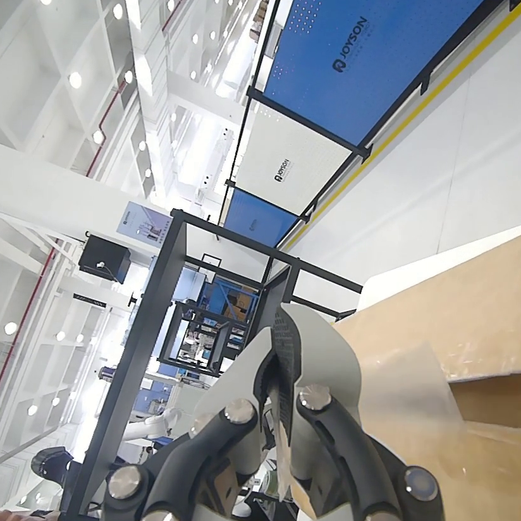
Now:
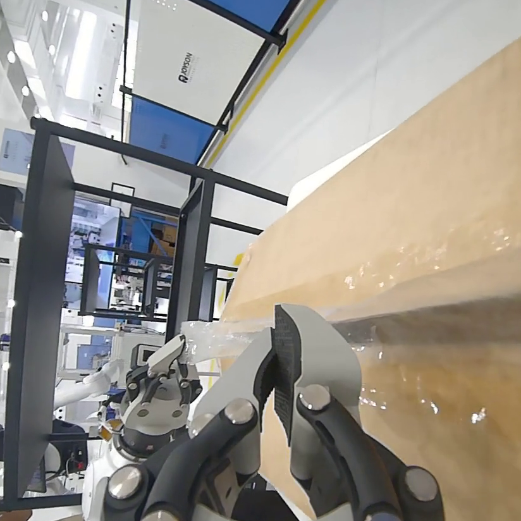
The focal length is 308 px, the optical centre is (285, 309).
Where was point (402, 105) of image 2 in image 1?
[472, 216]
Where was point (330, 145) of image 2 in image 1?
[401, 242]
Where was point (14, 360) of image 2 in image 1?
[112, 389]
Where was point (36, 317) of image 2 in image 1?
[137, 358]
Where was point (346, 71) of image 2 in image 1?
[421, 182]
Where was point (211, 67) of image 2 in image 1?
[302, 170]
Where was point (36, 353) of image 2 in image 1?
[128, 388]
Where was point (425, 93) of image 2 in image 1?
[494, 207]
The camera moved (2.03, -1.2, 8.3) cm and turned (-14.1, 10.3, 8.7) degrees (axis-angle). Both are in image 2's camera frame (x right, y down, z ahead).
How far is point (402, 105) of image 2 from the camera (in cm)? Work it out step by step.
Same point in image 1: (472, 216)
Lens distortion: too large to triangulate
Estimated depth ≈ 107.5 cm
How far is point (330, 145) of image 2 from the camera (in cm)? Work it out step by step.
Same point in image 1: (401, 242)
Lens distortion: too large to triangulate
Estimated depth ≈ 144.1 cm
